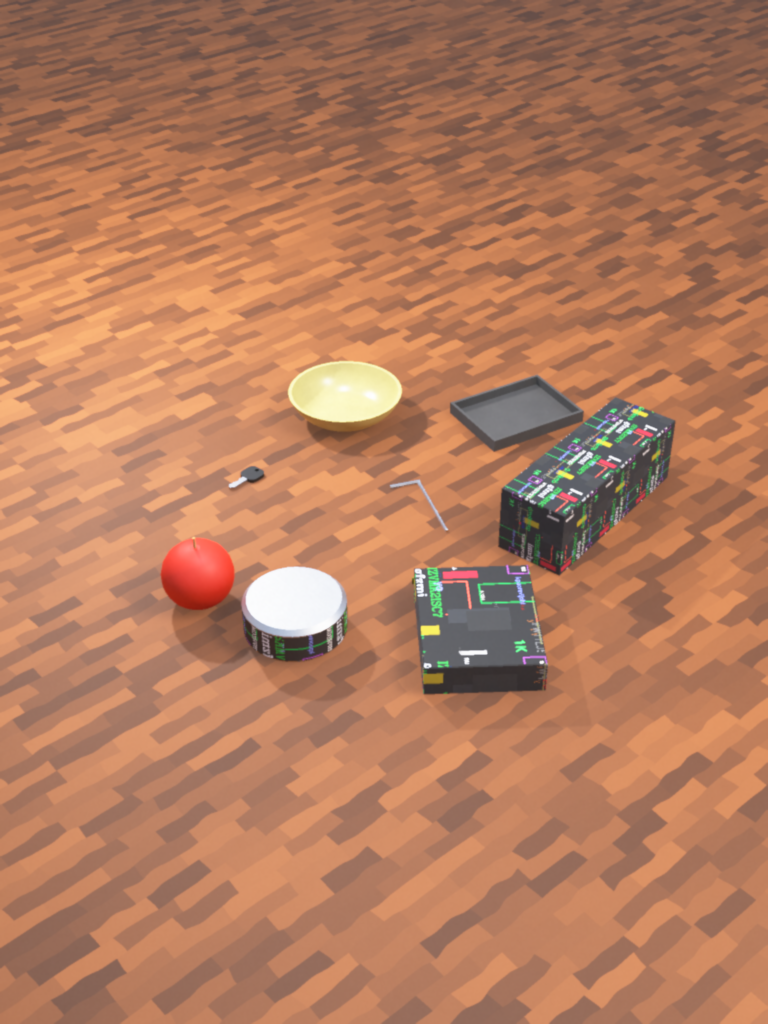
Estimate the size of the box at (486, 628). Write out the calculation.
Physical size ≈ 9.7 cm
Opposite edges: (417, 631), (540, 627)
Size in pixels = √((540 - 417)² + (631 - 627)²) = 123 px
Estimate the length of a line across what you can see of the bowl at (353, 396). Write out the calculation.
Physical size ≈ 11.0 cm
Opposite edges: (289, 396), (400, 396)
Size in pixels = 400 - 289 = 111 px
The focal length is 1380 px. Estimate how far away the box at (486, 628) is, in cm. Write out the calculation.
Depth = focal length × physical size / size in pixels = 1380 × 9.7 / 123 = 108.8 cm
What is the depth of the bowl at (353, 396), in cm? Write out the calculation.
Depth = focal length × physical size / size in pixels = 1380 × 11.0 / 111 = 136.8 cm
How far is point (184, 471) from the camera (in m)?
1.32
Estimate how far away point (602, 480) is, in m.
1.19
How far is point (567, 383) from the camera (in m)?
1.44
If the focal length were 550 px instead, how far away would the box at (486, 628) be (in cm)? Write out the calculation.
Depth = focal length × physical size / size in pixels = 550 × 9.7 / 123 = 43.4 cm
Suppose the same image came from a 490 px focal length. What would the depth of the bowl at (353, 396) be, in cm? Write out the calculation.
Depth = focal length × physical size / size in pixels = 490 × 11.0 / 111 = 48.6 cm
